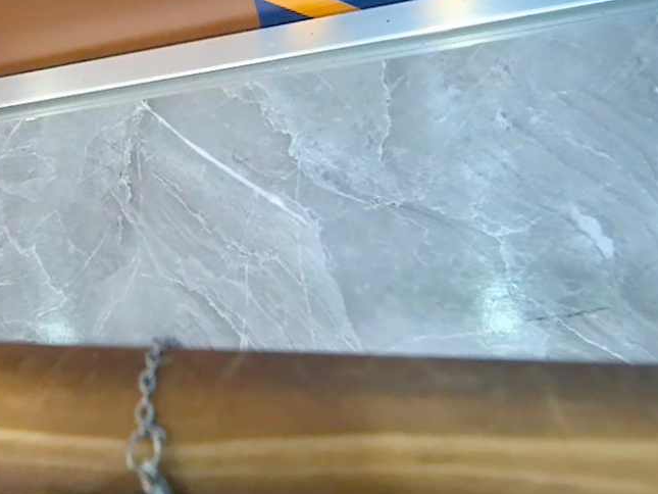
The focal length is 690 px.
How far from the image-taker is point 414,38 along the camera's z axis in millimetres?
382

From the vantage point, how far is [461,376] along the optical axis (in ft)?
0.27

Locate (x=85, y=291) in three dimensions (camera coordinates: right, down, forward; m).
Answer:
(-0.129, 0.022, 0.348)

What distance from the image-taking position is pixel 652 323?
0.33 metres

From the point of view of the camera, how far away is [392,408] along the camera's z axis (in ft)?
0.26

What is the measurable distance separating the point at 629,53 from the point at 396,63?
10.7 centimetres

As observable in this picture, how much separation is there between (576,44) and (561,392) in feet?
1.07

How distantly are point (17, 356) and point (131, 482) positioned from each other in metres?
0.02

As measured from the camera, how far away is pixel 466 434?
0.08 meters

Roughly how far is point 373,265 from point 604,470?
0.27 metres

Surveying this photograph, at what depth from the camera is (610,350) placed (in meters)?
0.33

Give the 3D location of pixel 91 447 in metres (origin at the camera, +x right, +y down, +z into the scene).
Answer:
(-0.028, 0.022, 0.079)

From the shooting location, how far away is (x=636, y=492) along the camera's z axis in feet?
0.25

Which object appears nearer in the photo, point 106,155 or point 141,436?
point 141,436

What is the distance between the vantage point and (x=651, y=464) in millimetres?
75

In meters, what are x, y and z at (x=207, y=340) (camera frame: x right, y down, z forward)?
(-0.061, 0.041, 0.337)

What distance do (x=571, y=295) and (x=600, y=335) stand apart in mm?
18

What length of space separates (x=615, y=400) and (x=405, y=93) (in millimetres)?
305

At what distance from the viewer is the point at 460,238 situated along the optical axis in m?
0.34
